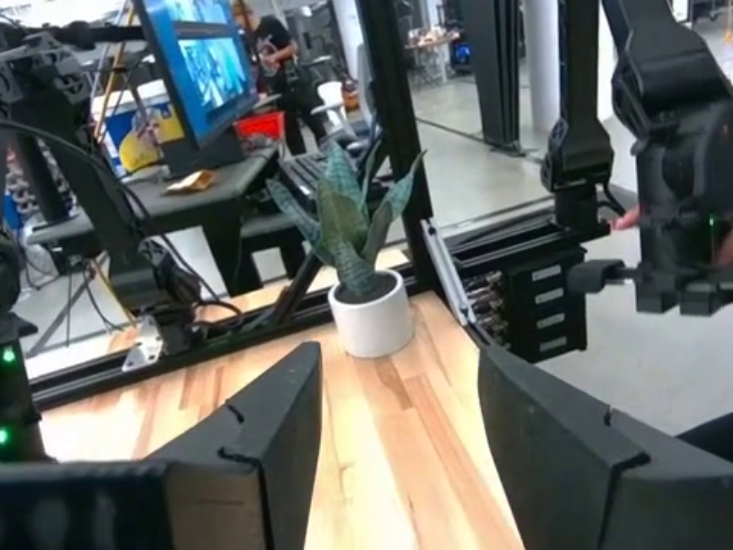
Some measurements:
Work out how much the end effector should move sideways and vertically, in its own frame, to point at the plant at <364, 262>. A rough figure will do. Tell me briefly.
You'd move 1 centimeter left and 11 centimeters down.

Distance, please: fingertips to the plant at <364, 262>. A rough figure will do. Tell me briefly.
The plant at <364, 262> lies roughly 44 centimeters from the fingertips.

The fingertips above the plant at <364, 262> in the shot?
No.

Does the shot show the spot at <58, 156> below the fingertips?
No.

